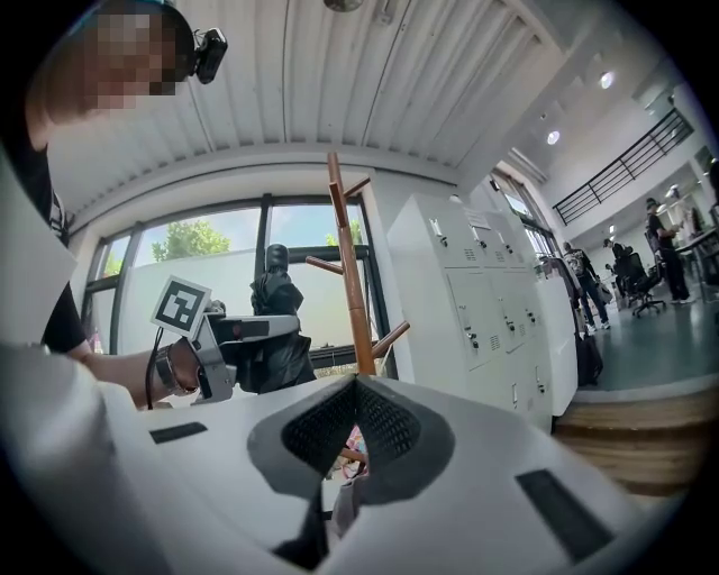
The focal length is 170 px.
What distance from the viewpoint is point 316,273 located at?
1.358m

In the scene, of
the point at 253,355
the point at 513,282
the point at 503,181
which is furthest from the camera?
the point at 503,181

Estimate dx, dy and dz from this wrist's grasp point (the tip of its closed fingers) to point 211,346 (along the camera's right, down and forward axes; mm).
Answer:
(-166, 14, 49)

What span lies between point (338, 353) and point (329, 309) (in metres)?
0.369

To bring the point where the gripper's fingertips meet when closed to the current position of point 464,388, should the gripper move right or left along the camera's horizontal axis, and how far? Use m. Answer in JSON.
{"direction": "right", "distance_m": 0.425}

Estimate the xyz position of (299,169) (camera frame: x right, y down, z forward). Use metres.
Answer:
(-0.514, -1.025, 1.229)

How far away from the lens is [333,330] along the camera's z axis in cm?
135.7

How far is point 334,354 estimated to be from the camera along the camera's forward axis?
3.744 feet

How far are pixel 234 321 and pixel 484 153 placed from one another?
94.70 inches

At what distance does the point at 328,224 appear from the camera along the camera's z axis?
150.6 cm

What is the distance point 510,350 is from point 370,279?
41.75 inches

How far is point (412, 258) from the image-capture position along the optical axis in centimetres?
88.0

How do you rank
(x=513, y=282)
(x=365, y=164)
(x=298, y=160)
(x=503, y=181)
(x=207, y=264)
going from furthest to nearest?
1. (x=503, y=181)
2. (x=365, y=164)
3. (x=298, y=160)
4. (x=207, y=264)
5. (x=513, y=282)

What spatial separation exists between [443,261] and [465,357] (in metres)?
0.417

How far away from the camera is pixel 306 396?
74mm

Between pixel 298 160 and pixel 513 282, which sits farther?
pixel 298 160

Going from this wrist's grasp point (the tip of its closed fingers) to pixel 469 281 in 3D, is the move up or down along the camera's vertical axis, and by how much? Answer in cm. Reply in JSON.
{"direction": "up", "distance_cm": 8.8}

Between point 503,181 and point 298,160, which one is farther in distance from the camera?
point 503,181

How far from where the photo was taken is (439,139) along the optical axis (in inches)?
52.15

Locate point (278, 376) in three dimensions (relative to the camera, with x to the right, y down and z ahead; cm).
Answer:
(-10.9, 11.8, 20.0)

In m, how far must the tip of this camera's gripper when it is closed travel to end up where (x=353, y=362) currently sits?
1.138

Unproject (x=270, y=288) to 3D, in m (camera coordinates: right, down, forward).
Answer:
(-0.126, -0.001, 0.224)

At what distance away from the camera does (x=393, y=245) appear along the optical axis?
108.6cm

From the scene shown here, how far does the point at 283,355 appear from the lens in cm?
21.1

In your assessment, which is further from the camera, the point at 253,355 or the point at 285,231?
the point at 285,231

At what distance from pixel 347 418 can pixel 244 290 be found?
4.384 ft

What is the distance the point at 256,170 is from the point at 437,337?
1788mm
